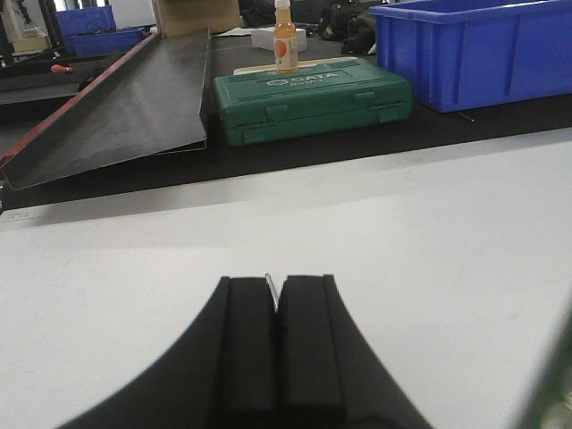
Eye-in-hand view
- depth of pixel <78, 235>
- About 24.3 inches
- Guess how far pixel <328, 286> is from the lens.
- About 4.3 inches
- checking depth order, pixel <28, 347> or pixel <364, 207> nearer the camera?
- Pixel <28, 347>
